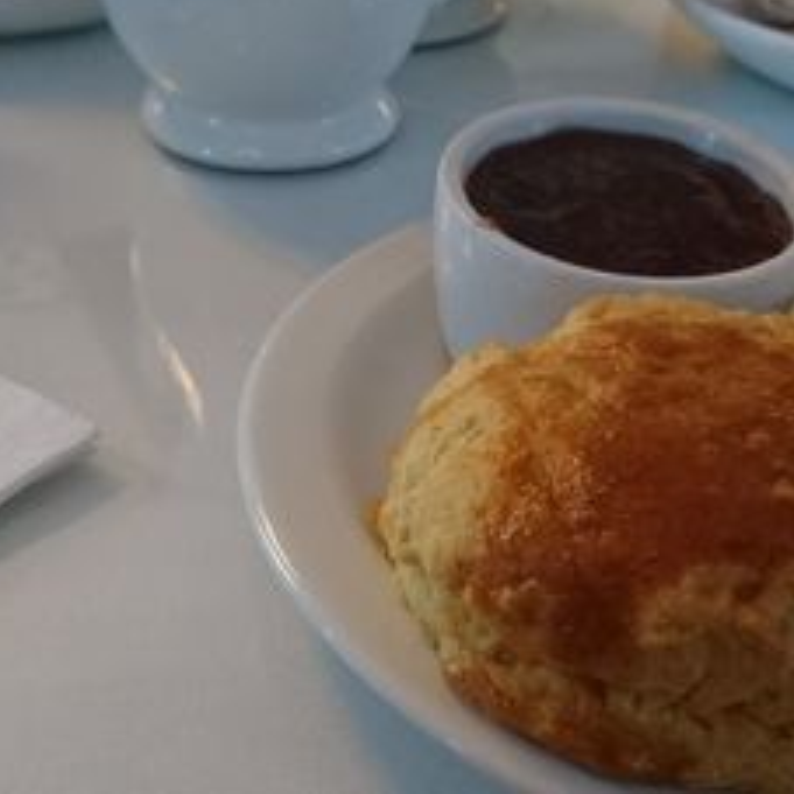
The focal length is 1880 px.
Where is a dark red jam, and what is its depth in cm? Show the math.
Location: (627, 204)
Edges: (466, 180), (788, 232)
Span in pixels = √((788 - 466)² + (232 - 180)²) = 326 px
Real span ≈ 6.0 cm
Distance = focal length × real span / span in pixels = 1880 × 6.0 / 326 = 34.6 cm
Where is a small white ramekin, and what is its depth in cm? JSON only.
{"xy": [554, 285], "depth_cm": 32.9}
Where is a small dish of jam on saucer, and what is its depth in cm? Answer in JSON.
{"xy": [613, 215], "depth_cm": 34.5}
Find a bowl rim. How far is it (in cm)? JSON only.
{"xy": [652, 127], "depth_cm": 36.7}
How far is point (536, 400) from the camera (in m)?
0.288
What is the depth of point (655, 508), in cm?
26.7
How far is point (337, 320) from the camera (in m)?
0.349
